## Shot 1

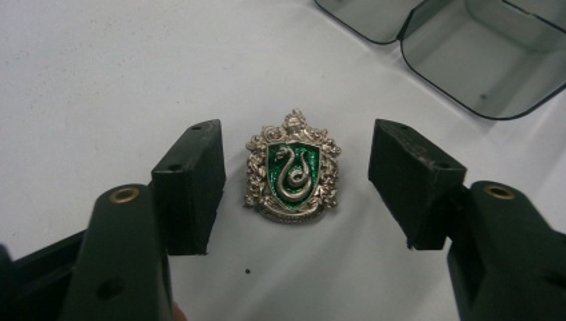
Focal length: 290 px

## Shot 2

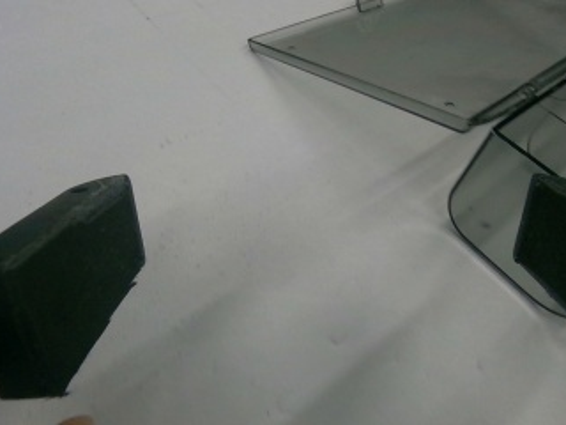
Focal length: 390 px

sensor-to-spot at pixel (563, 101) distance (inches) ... 7.8
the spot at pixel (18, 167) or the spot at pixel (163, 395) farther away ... spot at pixel (18, 167)
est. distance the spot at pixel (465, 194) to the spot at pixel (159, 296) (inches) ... 4.2
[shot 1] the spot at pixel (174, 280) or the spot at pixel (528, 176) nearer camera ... spot at pixel (174, 280)
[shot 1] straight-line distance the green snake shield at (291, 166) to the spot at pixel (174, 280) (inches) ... 2.1
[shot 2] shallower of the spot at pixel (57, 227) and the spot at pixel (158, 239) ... spot at pixel (57, 227)
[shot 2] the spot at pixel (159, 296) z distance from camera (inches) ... 4.6
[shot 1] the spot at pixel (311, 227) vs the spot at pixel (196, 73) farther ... spot at pixel (196, 73)
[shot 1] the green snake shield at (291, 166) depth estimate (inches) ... 4.0
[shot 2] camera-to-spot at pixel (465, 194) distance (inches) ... 5.1
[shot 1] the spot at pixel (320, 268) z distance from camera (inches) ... 3.8
